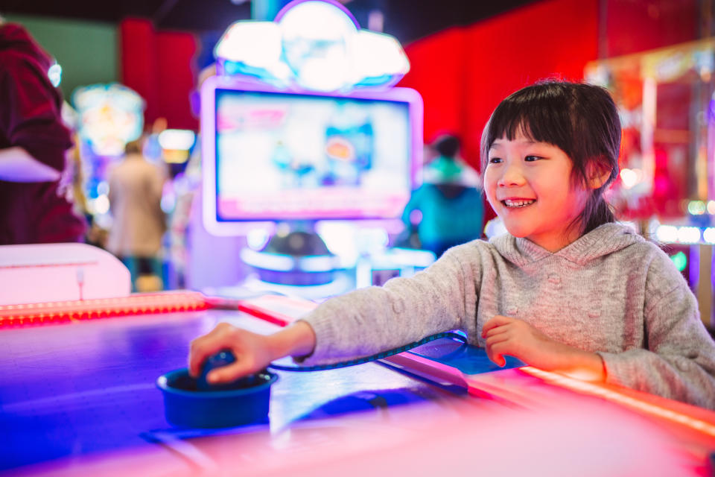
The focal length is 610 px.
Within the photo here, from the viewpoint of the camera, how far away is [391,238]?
3895mm

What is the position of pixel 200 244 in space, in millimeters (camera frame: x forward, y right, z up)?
(3098, -802, -32)

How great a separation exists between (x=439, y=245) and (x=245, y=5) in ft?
13.4

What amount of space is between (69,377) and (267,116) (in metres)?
1.86

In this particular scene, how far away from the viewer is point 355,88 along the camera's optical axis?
287 centimetres

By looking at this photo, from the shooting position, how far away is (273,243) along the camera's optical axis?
2.67 metres

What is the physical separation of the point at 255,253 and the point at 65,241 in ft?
3.70

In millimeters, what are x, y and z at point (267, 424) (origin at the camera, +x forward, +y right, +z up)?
(571, -85, -175)

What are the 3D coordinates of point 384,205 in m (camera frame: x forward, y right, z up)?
(2.80, 0.13, 0.15)

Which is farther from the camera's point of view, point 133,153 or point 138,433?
point 133,153

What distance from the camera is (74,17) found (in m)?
6.61

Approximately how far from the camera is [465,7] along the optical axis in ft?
19.9

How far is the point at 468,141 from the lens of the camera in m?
6.29

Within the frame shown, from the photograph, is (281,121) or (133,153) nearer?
(281,121)

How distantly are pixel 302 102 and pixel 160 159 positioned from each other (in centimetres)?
352

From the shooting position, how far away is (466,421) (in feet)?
1.23

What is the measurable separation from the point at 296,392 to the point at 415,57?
22.4ft

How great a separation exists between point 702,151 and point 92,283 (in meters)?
4.70

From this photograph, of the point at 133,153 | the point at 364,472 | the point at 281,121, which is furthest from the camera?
the point at 133,153

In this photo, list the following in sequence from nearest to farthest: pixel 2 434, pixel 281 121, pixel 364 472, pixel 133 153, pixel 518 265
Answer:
pixel 364 472 → pixel 2 434 → pixel 518 265 → pixel 281 121 → pixel 133 153

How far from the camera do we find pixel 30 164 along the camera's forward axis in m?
1.55

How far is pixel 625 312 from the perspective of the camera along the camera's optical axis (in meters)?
0.83

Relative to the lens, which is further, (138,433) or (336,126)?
(336,126)
